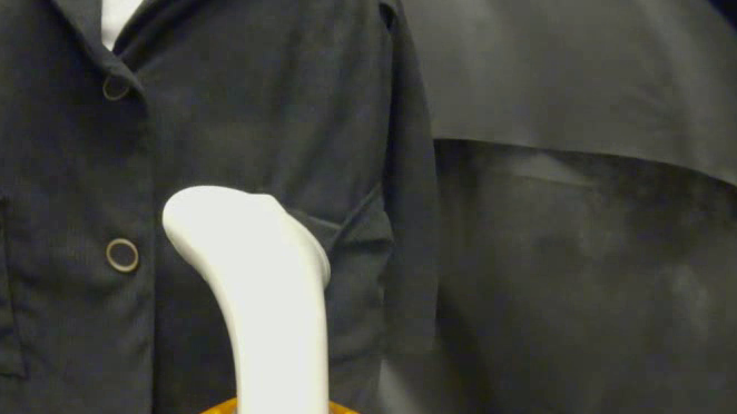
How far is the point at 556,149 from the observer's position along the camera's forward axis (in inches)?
16.26

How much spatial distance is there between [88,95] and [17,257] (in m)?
0.109

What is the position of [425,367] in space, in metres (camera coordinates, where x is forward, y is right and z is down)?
(0.608, 0.122, 0.336)

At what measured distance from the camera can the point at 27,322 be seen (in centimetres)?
12.1

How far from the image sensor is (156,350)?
159 millimetres

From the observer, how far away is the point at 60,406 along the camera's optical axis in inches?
4.79

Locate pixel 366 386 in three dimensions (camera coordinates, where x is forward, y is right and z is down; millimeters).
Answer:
(226, 4, 144)

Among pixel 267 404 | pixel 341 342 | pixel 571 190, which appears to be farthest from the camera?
pixel 571 190

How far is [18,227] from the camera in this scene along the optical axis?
0.119 metres

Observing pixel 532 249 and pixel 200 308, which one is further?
pixel 532 249

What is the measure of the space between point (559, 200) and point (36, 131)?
0.507 m

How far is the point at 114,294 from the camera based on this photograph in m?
0.147

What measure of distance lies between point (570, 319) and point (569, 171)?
0.692ft

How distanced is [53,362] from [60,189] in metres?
0.118

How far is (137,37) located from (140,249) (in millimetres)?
144

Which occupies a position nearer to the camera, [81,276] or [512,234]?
[81,276]

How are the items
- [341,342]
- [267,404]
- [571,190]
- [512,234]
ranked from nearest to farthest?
1. [267,404]
2. [341,342]
3. [571,190]
4. [512,234]

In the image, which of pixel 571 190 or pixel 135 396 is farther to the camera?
pixel 571 190

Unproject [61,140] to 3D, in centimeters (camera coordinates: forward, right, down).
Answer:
(13.1, -15.1, -4.8)

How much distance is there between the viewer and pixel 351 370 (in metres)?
0.216

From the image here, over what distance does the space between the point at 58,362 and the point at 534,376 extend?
1.795ft

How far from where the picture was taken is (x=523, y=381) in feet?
1.434

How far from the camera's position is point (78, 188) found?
0.453ft
